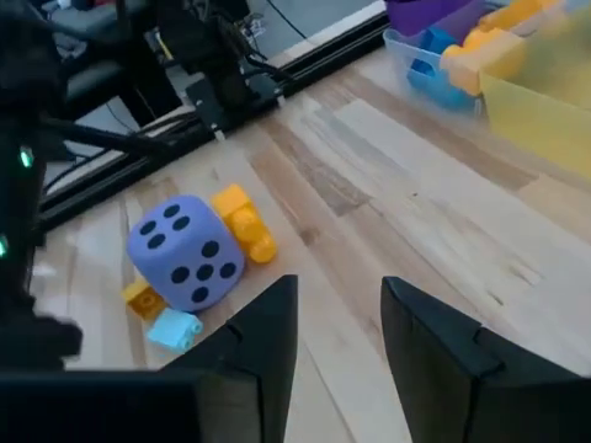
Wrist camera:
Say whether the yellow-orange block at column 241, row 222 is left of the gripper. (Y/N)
Y.
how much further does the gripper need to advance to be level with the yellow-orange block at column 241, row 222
9.6 inches forward.
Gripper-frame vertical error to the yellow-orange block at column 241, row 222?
2.8 inches down.
